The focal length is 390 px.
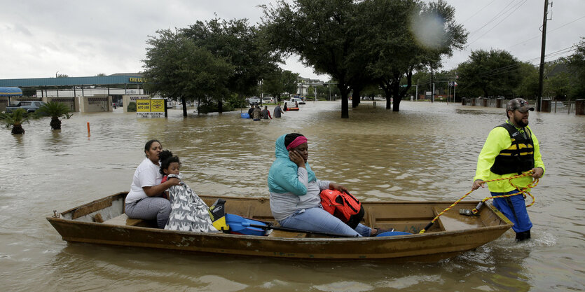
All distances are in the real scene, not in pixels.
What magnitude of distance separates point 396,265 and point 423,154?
915 cm

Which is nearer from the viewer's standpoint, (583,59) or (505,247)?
(505,247)

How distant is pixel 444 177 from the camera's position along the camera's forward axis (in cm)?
961

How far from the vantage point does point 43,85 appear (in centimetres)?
5581

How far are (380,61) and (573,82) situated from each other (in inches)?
1228

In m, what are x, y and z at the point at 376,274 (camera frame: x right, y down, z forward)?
(1.00, 1.53, 4.62)

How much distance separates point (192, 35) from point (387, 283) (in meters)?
41.6

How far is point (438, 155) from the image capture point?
1309cm

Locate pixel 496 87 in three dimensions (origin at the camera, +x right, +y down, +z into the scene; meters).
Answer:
(34.21, -9.88, 65.19)

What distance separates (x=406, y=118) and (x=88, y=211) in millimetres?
29379

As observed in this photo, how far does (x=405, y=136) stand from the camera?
1916 centimetres

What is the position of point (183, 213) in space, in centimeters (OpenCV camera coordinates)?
(-142, 88, 504)

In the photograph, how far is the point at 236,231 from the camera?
521 cm

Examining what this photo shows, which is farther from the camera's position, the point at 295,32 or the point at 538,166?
the point at 295,32

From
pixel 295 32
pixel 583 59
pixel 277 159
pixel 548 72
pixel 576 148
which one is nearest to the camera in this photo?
pixel 277 159

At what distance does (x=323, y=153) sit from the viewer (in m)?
13.6

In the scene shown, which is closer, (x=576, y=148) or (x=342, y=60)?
(x=576, y=148)

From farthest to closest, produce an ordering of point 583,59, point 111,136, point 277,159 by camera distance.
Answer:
point 583,59 > point 111,136 > point 277,159

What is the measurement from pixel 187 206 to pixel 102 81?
57.9 metres

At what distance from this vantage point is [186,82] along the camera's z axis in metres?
34.0

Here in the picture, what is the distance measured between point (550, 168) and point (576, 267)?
6.82m

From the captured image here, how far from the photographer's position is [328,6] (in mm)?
26625

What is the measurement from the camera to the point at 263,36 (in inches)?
1144
